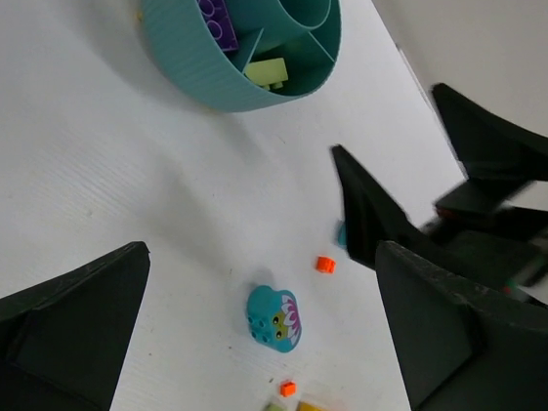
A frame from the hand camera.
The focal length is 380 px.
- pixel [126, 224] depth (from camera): 11.7 inches.
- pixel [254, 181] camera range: 15.1 inches.
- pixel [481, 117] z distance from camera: 10.2 inches.
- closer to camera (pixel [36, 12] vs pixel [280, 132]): Pixel [36, 12].
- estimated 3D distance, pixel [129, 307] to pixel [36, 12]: 9.2 inches.
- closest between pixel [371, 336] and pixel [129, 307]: Pixel [129, 307].
